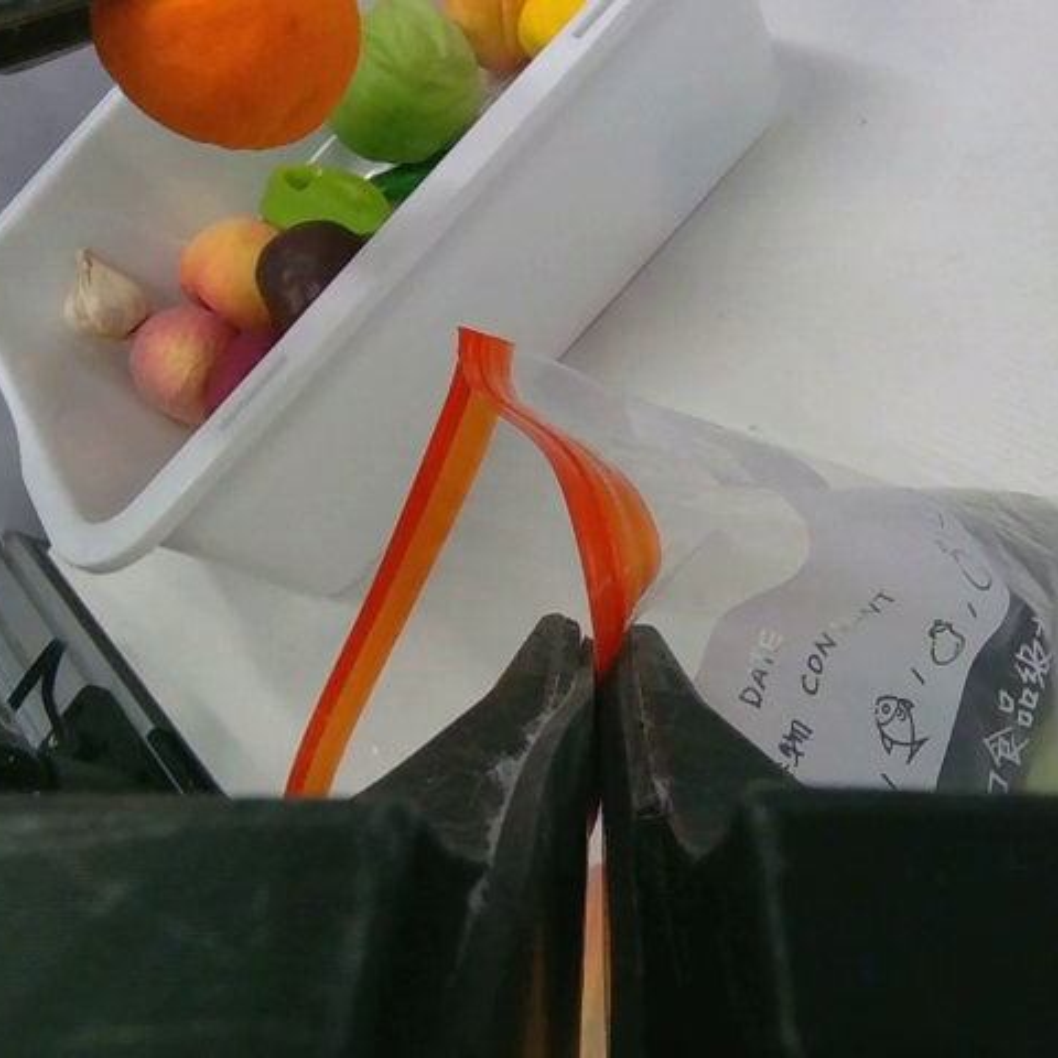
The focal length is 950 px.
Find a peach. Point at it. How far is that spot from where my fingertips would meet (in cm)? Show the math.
Where the fingertips would meet: at (598, 642), depth ≈ 14.9 cm
Peach: at (221, 252), depth ≈ 56.3 cm
Ahead = object depth - fingertip depth = 56.3 - 14.9 = 41.4 cm
Right of the fingertips ≈ -23.1 cm
Down from the fingertips ≈ -18.0 cm
Straight-line distance = sqrt(ahead^2 + right^2 + down^2) = sqrt(41.4^2 + (-23.1)^2 + (-18.0)^2) = 50.7 cm
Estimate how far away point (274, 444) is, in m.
0.39
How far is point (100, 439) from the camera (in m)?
0.47
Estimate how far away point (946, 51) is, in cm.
47.3
